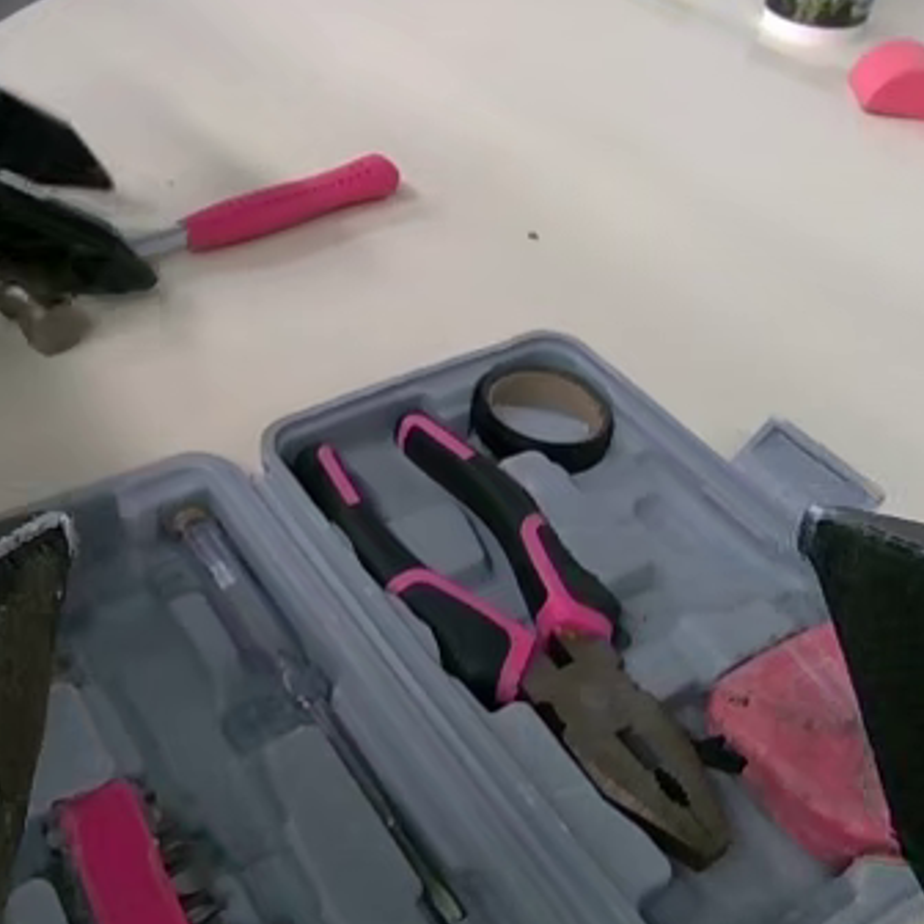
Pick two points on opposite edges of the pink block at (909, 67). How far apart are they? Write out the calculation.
True size ≈ 3.6 cm
Opposite edges: (902, 115), (914, 42)
Size in pixels = sqrt((914 - 902)^2 + (115 - 42)^2) = 74 px
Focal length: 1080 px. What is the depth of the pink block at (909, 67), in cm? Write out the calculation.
Distance from the camera = focal length * true size / size in pixels = 1080 * 3.6 / 74 = 52.5 cm
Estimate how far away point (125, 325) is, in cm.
39.9
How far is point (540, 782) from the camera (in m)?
0.245
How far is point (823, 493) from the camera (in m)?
0.308
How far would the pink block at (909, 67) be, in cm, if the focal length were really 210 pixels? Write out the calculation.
Distance from the camera = focal length * true size / size in pixels = 210 * 3.6 / 74 = 10.2 cm
